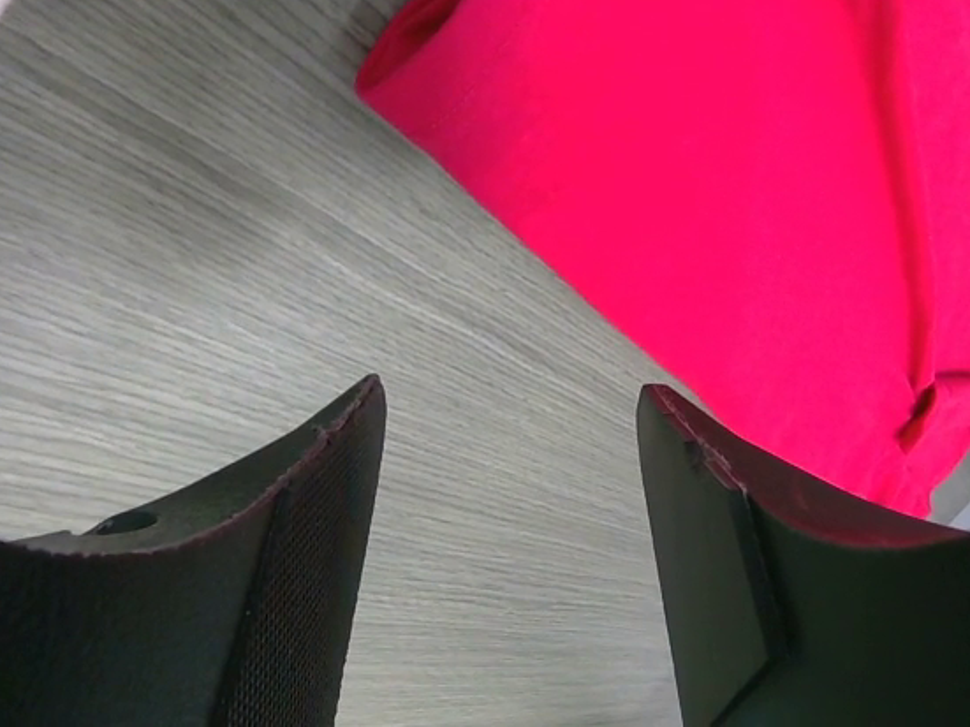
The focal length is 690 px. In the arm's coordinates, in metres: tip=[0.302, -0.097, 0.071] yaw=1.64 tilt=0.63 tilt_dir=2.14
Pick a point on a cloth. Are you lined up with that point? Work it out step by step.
Cloth: at (778, 115)
Where the gripper would land if it went straight down: (401, 272)
Offset right in the image ≈ 0.141 m
Offset up in the image ≈ 0.021 m
Image right, in the arm's axes = (cos(yaw), sin(yaw)) = (cos(1.64), sin(1.64)) = (-0.069, 0.998)
Image up, in the arm's axes = (-sin(yaw), cos(yaw)) = (-0.998, -0.069)
Move = offset right · image right + offset up · image up = 0.141 · (-0.069, 0.998) + 0.021 · (-0.998, -0.069) = (-0.031, 0.139) m
Goal = tip + move = (0.302, -0.097) + (-0.031, 0.139) = (0.271, 0.042) m
Length of the move = √((-0.031)² + 0.139²) = 0.142 m
Lined up (within 0.02 m)? 0.142 ≥ 0.02, so no
